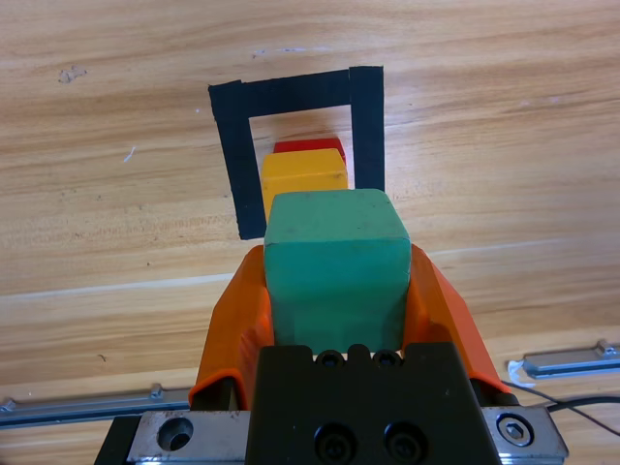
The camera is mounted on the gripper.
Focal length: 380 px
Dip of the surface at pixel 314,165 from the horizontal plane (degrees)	89
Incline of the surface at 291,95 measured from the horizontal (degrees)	0
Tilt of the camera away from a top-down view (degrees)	27
